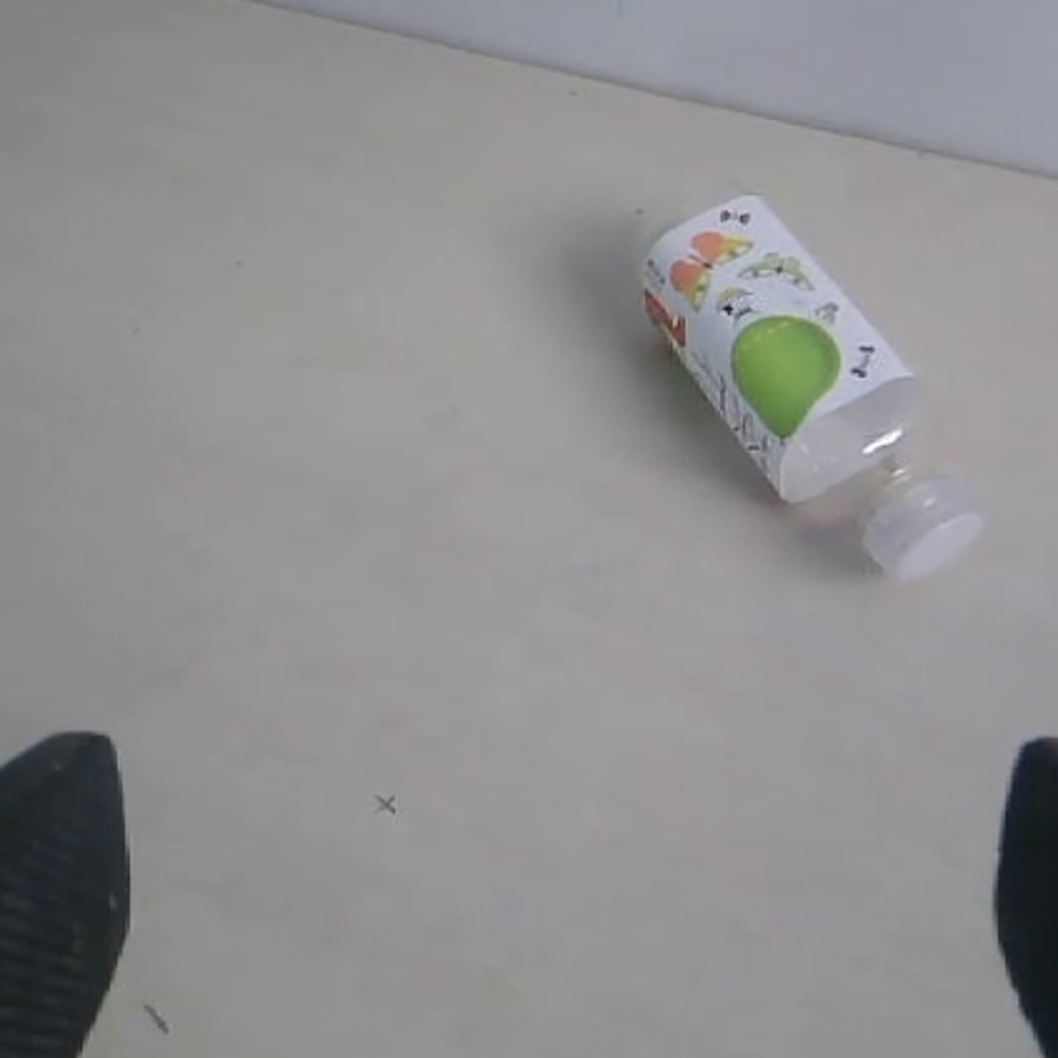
What is the maximum extent of the bottle at [811, 391] in millimetres? Reply in plain English. I'd put the bottle at [811, 391] at 178 mm.
Would a ruler show the bottle at [811, 391] as wider than 30 mm? Write 1 for yes and 0 for no. 1
How far off is the bottle at [811, 391] from whoever took this picture in millimetres? Reply in plain English. That's 472 mm.
